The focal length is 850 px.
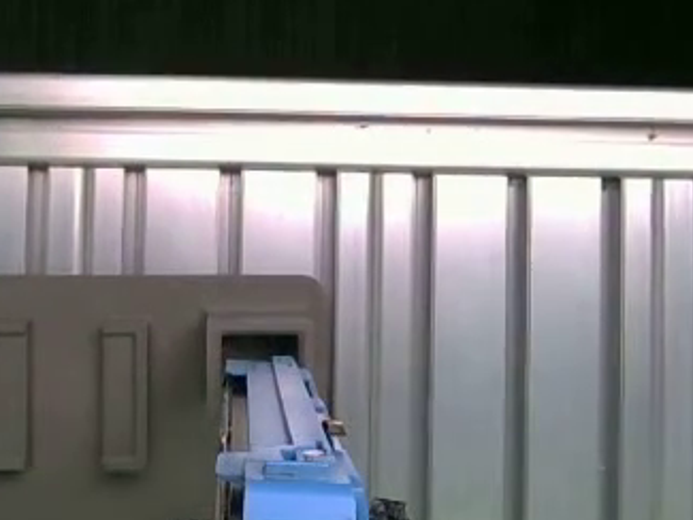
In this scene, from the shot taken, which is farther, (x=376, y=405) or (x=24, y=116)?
(x=376, y=405)

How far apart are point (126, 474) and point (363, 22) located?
93.0 cm

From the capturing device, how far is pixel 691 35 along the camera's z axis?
48.45 inches

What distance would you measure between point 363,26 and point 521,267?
0.858 metres

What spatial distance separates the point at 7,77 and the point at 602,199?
0.828 ft

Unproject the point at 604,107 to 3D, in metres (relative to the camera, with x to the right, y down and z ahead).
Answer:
(0.106, -0.064, 0.364)

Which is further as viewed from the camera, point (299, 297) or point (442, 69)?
point (442, 69)

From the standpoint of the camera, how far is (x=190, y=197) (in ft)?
1.119

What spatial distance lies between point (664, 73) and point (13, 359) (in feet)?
3.652

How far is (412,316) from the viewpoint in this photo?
357 millimetres

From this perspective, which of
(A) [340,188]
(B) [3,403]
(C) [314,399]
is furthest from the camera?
(A) [340,188]

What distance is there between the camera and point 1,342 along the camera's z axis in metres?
0.317

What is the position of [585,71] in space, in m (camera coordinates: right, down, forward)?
(0.328, -0.263, 1.207)

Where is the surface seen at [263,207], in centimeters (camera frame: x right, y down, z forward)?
(-3.5, -2.2, 34.6)

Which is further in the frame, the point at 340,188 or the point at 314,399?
the point at 340,188

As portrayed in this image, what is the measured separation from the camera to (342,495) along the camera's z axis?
13.6 centimetres

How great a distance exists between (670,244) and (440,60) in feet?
2.779

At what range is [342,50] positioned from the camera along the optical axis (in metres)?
1.154

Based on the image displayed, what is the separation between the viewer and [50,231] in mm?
332

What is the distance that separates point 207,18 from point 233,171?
84.6cm

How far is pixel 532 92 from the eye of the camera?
14.15 inches

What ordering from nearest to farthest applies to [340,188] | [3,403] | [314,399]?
[314,399], [3,403], [340,188]

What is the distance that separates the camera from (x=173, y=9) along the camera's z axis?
44.01 inches
